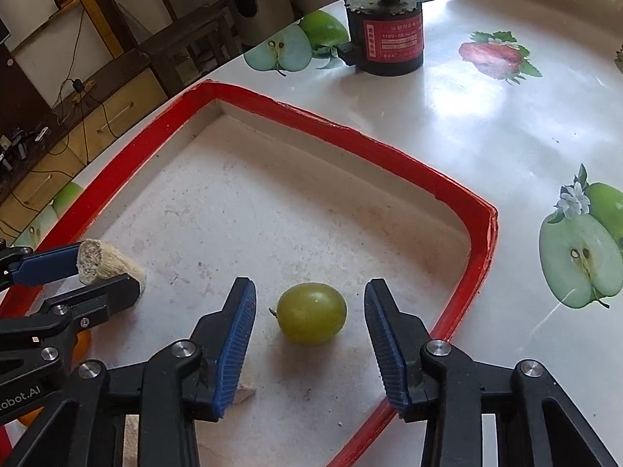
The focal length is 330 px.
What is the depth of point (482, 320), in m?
0.12
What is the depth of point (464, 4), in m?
0.29
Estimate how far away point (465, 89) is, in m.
0.21
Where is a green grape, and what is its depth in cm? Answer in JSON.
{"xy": [312, 313], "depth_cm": 11.9}
